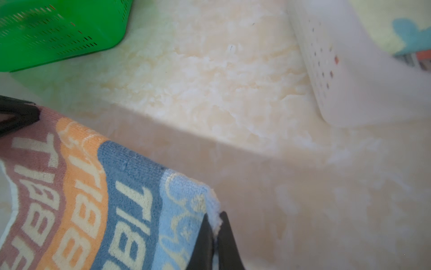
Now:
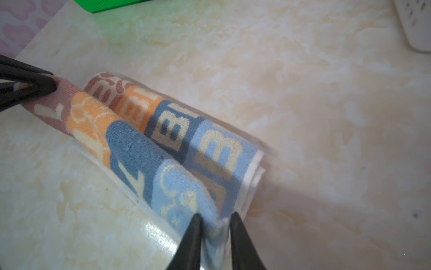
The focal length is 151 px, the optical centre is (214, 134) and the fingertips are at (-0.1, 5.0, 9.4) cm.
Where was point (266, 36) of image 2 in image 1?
[198, 104]
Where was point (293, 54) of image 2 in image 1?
[224, 127]
